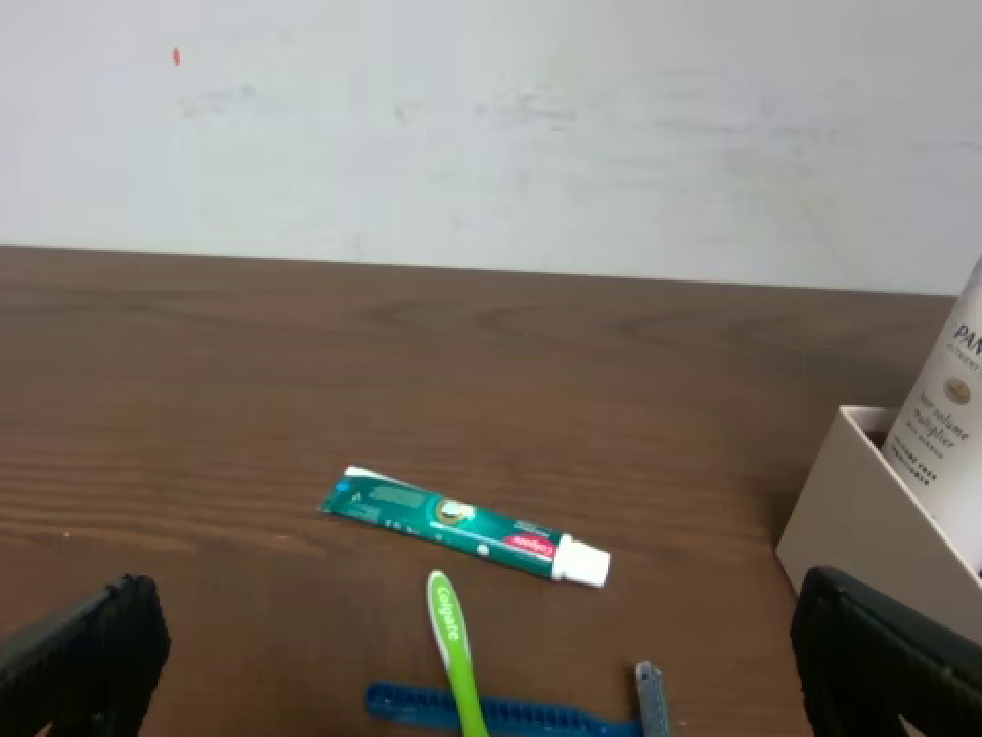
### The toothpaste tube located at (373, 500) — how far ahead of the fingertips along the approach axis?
Roughly 201 mm ahead of the tips.

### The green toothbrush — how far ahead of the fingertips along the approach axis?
Roughly 139 mm ahead of the tips.

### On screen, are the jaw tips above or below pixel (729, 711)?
The jaw tips appear above pixel (729, 711) in the camera image.

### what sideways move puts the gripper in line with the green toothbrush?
About 8 mm to the left.

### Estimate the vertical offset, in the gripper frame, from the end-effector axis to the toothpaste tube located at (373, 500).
Shift 133 mm down.

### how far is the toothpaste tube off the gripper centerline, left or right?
Probably 45 mm to the left.

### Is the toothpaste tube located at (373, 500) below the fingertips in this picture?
No.

